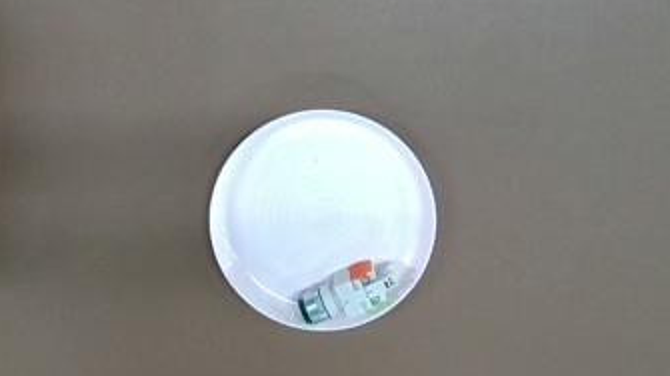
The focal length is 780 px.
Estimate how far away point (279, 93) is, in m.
0.636
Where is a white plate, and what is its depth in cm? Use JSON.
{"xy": [323, 189], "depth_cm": 64.1}
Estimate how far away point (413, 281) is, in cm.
63.5
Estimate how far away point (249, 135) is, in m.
0.641
